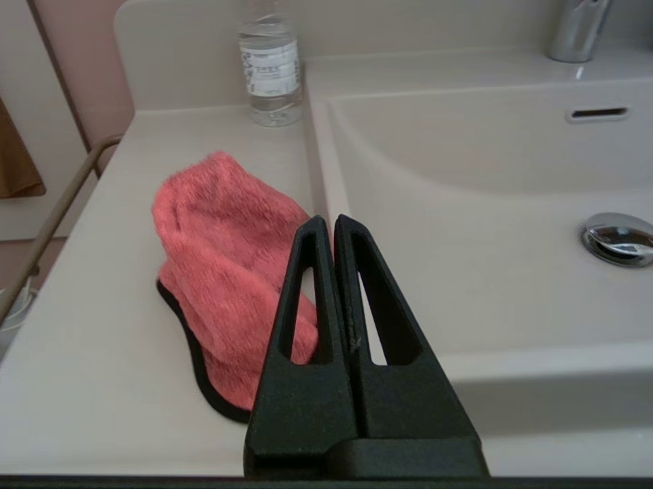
Please report the distance between the lens and the towel at (222, 265).
[A] 8.9 inches [B] 17.0 inches
Answer:
[A]
Estimate how far from the lens pixel (430, 322) is.
[A] 13.5 inches [B] 23.2 inches
Answer:
[A]
what depth is pixel (347, 75) at
[A] 20.0 inches [B] 5.3 inches [C] 10.3 inches
Answer:
[A]
